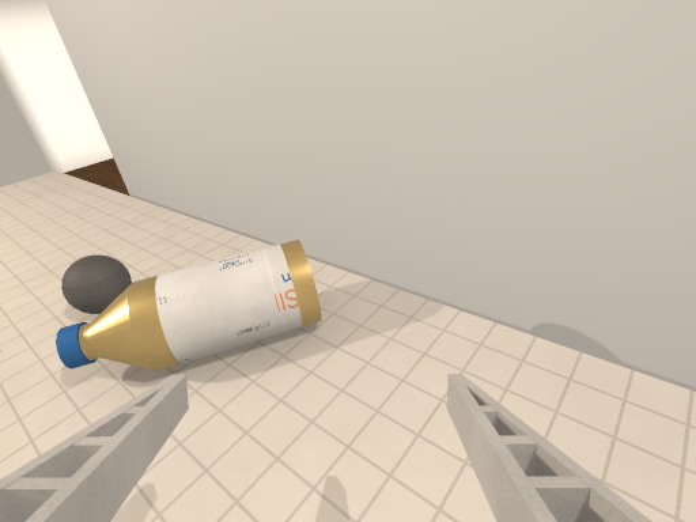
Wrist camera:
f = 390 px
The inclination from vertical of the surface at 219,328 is 6 degrees.
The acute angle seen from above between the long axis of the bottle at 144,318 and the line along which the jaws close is 18 degrees.
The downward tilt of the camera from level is 31 degrees.
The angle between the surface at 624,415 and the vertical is 90 degrees.
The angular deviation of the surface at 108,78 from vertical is 0 degrees.
